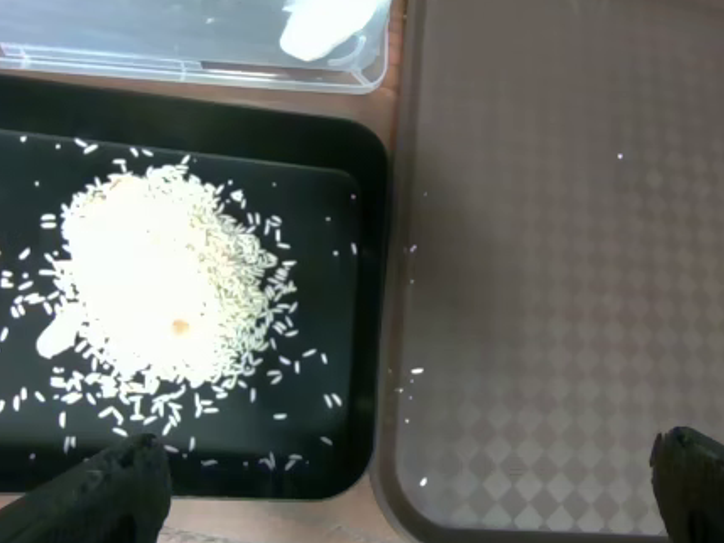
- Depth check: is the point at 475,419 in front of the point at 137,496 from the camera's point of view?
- no
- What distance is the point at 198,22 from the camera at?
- 12.9 inches
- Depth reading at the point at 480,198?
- 12.9 inches
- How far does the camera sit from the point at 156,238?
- 11.6 inches
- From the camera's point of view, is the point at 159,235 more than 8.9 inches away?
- yes
